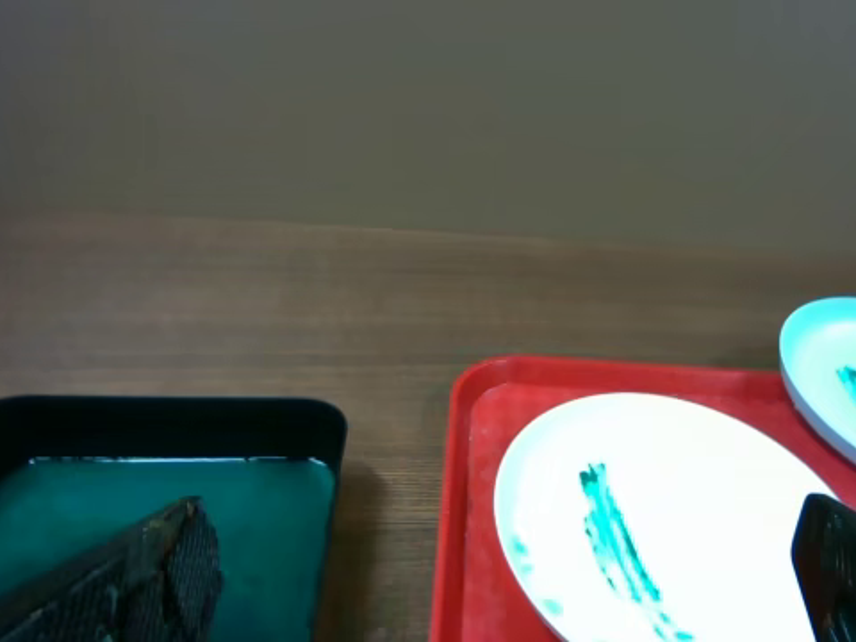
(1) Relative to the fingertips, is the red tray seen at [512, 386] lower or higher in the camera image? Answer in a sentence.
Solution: In the camera image, the red tray seen at [512, 386] appears higher than the fingertips.
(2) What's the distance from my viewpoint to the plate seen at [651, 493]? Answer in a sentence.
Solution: It's about 32.7 centimetres away.
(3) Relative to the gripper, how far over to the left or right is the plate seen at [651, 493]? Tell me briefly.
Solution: Something like 8.2 centimetres right.
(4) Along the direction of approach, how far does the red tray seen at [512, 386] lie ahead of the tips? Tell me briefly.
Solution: Looks like 27.0 centimetres.
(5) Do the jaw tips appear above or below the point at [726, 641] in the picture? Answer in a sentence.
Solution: The jaw tips appear above the point at [726, 641] in the picture.
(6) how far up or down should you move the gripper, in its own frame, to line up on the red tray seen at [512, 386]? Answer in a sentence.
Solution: Move 14.4 centimetres down.
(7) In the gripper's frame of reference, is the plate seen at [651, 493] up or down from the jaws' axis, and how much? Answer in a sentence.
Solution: Move the gripper 15.9 centimetres down.
